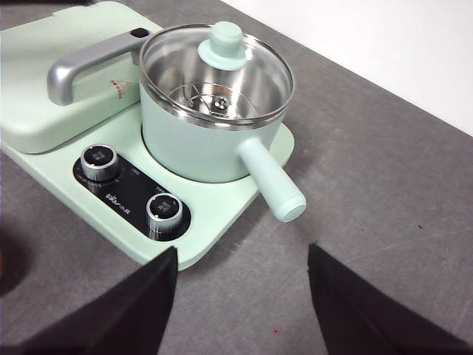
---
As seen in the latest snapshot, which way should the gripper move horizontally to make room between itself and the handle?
Right.
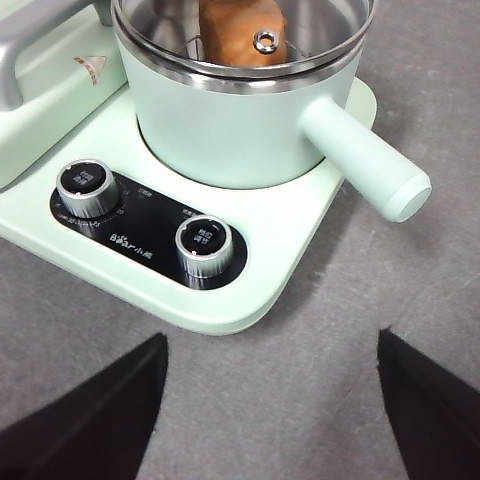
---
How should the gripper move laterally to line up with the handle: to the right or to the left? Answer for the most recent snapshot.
Right.
